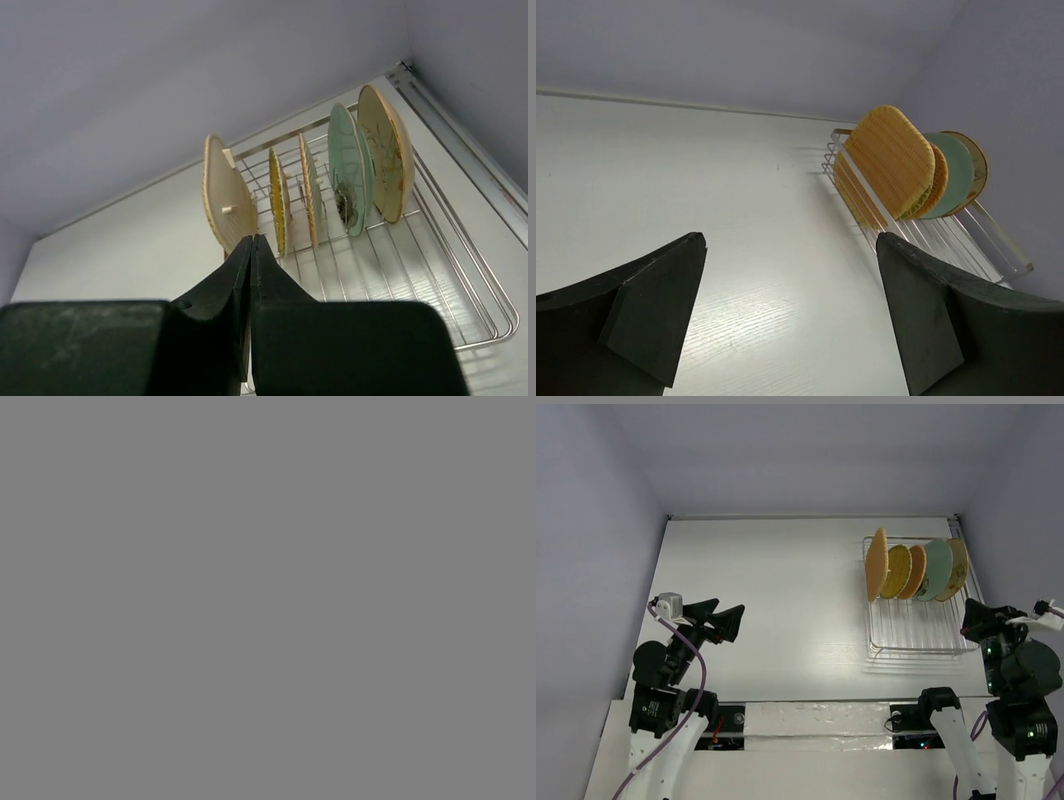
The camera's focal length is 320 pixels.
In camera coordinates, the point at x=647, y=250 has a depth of 17.4 inches.
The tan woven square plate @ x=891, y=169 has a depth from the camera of 22.2 inches.
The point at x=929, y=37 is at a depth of 34.5 inches.
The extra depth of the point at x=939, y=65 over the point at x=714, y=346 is 19.9 inches.
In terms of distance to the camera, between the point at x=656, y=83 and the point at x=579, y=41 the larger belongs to the point at x=656, y=83.
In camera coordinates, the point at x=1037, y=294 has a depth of 29.4 inches.
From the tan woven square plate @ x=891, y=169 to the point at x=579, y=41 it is 23.0 inches.
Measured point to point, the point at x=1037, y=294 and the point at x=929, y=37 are 27.9 inches apart.
